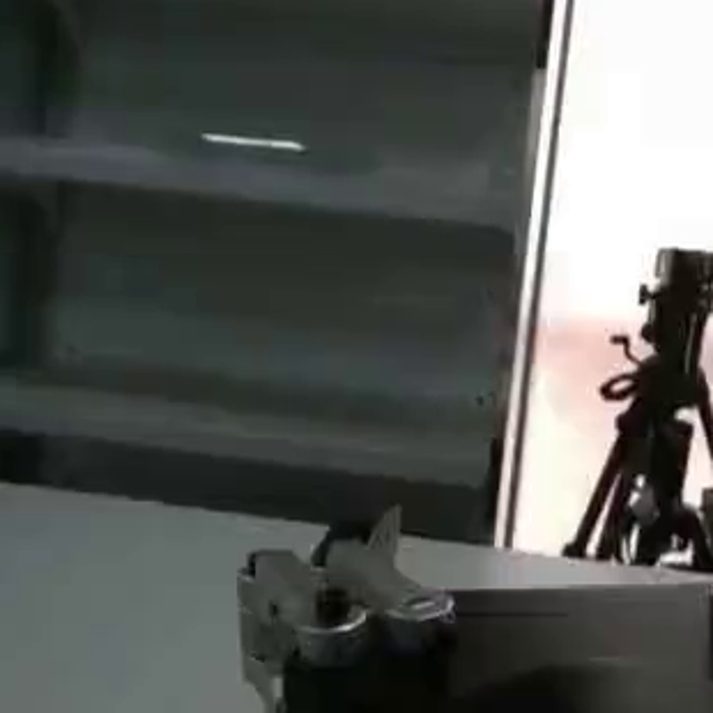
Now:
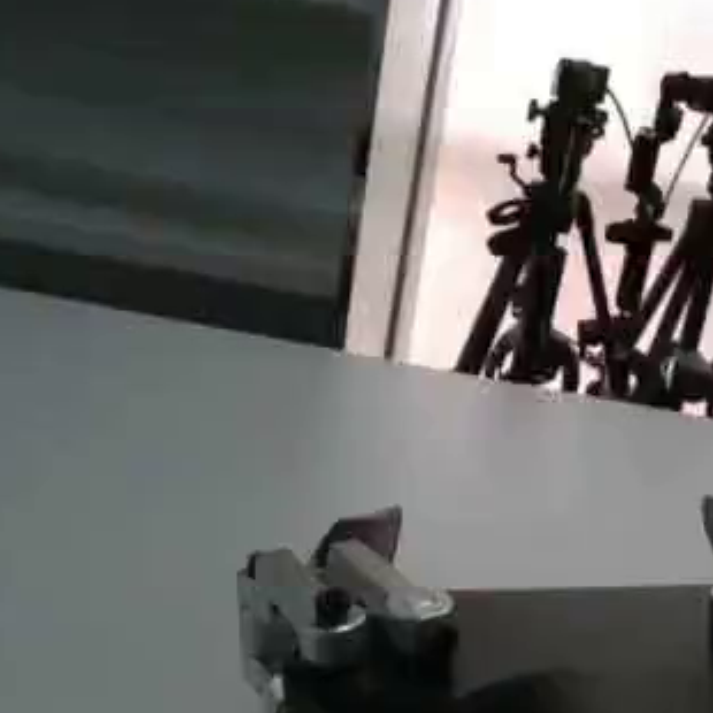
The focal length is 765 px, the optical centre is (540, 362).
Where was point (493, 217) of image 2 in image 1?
[605, 393]
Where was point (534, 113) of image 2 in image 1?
[645, 297]
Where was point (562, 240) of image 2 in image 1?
[682, 414]
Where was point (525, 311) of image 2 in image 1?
[650, 485]
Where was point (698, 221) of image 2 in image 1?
out of view
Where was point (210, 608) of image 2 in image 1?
out of view
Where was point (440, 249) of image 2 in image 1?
[549, 424]
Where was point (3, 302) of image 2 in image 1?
[248, 530]
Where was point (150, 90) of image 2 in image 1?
[286, 302]
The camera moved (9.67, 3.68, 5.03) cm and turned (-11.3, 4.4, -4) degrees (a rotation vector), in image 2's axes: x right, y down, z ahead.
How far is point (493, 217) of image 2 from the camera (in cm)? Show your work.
In image 1: (605, 393)
Lens distortion: small
Without the rotation = (605, 393) rotated by (11.3, -4.4, 4) degrees = (549, 244)
Shift in x = 549 − 493 = 56 px
Pixels from centre = 549 − 540 = 9 px
Depth = (focal length × move right − pixels from centre × move ahead) ÷ shift = (765 × 9.67 − 9 × 5.03) ÷ 56 = (7397.55 − 45.27) ÷ 56 = 7352.28 ÷ 56 = 131.3 cm
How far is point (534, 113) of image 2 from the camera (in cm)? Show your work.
In image 1: (645, 297)
Lens distortion: small
Without the rotation = (645, 297) rotated by (11.3, -4.4, 4) degrees = (598, 147)
Shift in x = 598 − 534 = 64 px
Pixels from centre = 598 − 540 = 58 px
Depth = (focal length × move right − pixels from centre × move ahead) ÷ shift = (765 × 9.67 − 58 × 5.03) ÷ 64 = (7397.55 − 291.74) ÷ 64 = 7105.81 ÷ 64 = 111.0 cm
